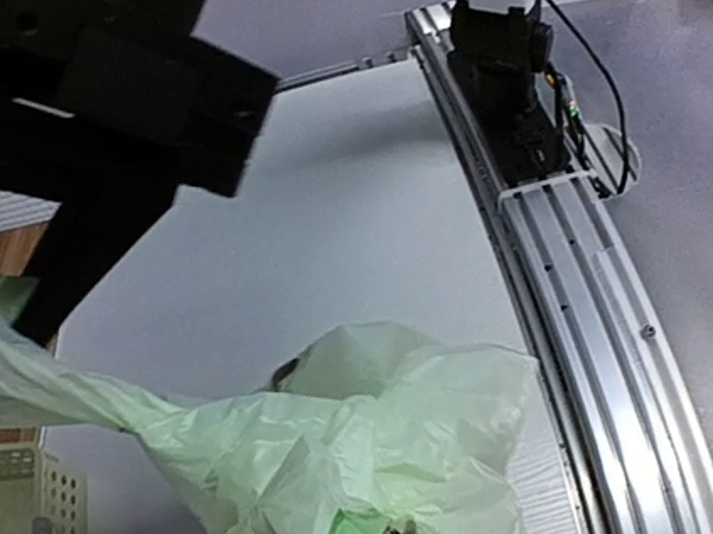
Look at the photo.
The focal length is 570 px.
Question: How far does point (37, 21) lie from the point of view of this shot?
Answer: It's roughly 0.078 m from the lens.

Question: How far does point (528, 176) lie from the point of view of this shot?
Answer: It's roughly 0.525 m from the lens.

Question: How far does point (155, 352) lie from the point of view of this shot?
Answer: It's roughly 0.520 m from the lens.

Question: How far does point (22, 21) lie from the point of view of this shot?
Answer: It's roughly 0.078 m from the lens.

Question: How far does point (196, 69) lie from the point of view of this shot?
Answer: It's roughly 0.098 m from the lens.

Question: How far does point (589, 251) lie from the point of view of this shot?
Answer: It's roughly 0.479 m from the lens.

